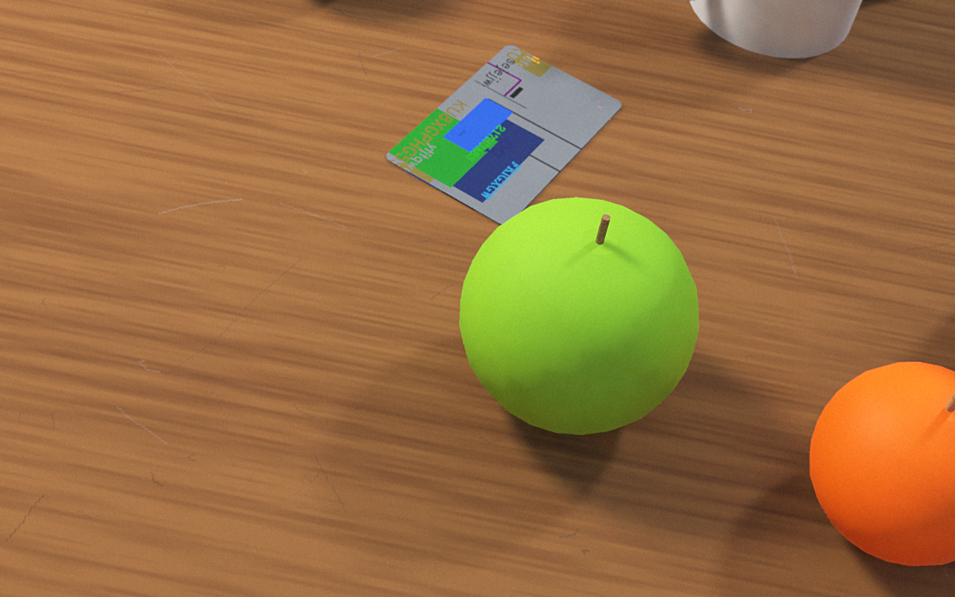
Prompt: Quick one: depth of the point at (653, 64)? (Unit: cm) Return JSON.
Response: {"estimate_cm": 56.0}

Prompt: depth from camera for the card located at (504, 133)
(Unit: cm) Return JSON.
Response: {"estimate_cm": 52.1}

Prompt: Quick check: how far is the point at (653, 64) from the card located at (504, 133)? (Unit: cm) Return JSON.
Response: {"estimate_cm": 7.9}

